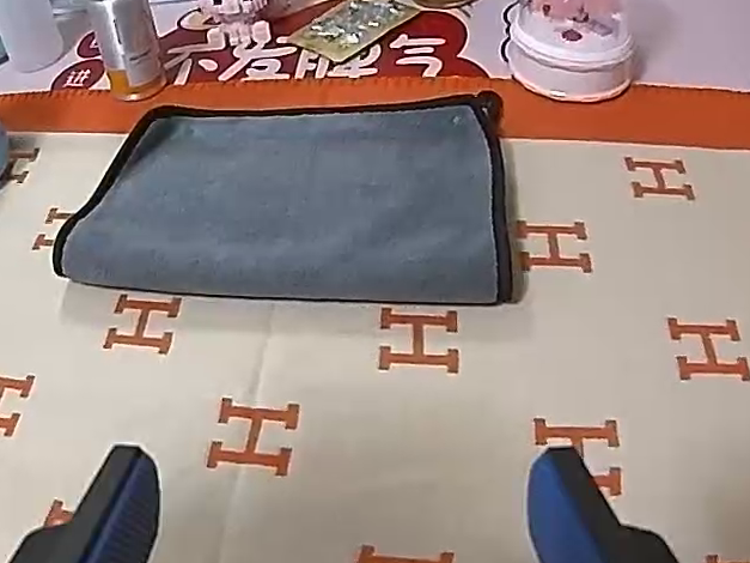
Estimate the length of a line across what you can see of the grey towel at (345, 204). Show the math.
True span ≈ 30.0 cm
Opposite edges: (73, 216), (506, 197)
Apparent span = √((506 - 73)² + (216 - 197)²) = 433 px
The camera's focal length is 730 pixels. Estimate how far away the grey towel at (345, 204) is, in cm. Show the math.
Depth = focal length · true span / apparent span = 730 · 30.0 / 433 = 50.6 cm
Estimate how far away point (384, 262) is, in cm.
43.8
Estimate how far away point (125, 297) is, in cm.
46.9
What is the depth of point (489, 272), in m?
0.420
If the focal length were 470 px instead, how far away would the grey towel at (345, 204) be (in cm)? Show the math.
Depth = focal length · true span / apparent span = 470 · 30.0 / 433 = 32.6 cm
